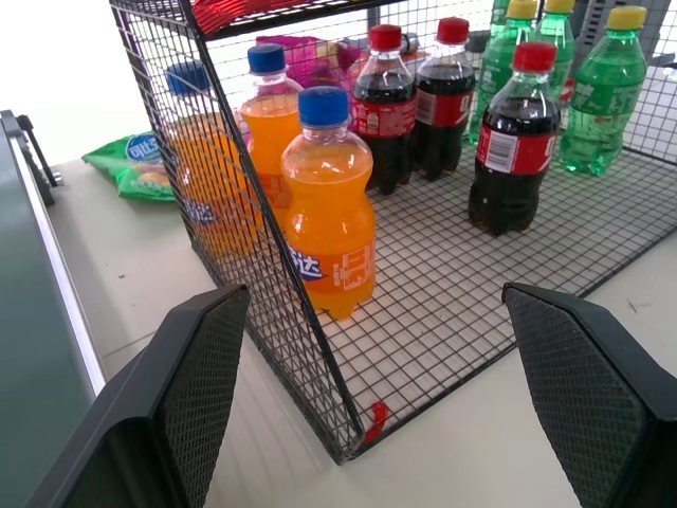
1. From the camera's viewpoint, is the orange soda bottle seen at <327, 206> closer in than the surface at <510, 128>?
yes
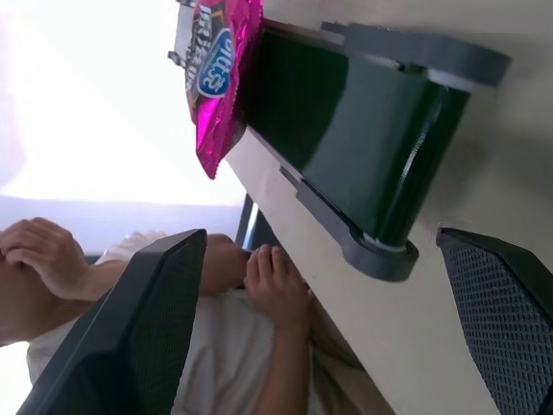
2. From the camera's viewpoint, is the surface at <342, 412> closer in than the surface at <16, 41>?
yes
